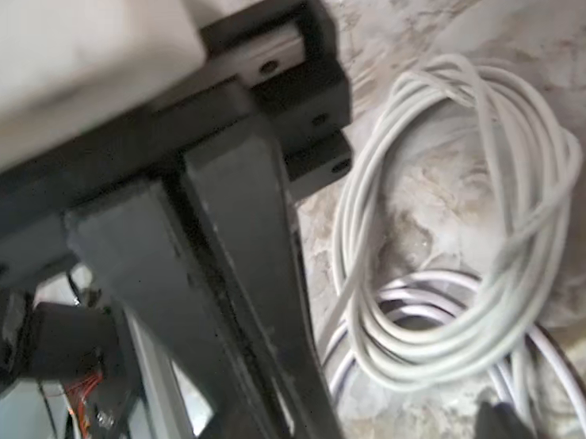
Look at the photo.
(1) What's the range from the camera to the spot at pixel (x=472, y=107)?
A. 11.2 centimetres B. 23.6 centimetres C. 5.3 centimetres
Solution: B
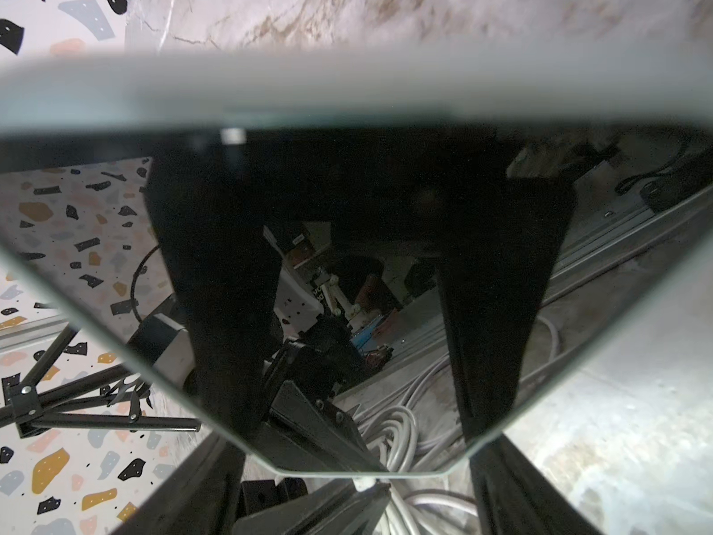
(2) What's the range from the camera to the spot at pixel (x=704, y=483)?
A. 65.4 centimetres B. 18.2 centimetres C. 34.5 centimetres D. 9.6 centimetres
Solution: D
